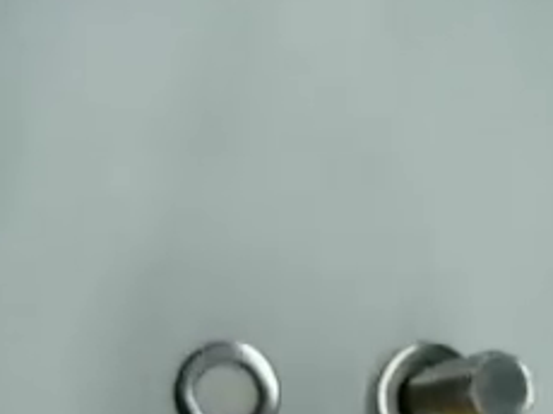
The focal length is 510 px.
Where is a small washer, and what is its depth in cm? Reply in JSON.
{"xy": [224, 355], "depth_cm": 16.9}
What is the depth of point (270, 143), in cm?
19.8
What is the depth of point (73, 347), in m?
0.166
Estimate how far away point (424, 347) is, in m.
0.163
